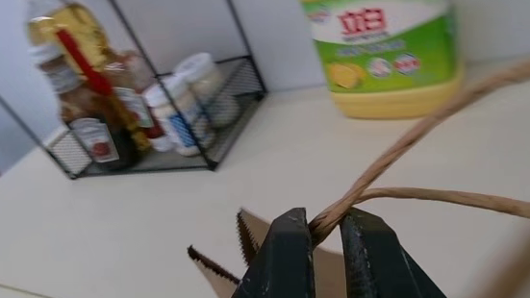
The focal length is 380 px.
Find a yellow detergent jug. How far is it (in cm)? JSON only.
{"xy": [379, 11], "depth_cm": 35.9}
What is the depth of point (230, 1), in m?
0.53
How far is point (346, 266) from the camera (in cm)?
8.9
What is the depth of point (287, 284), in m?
0.07
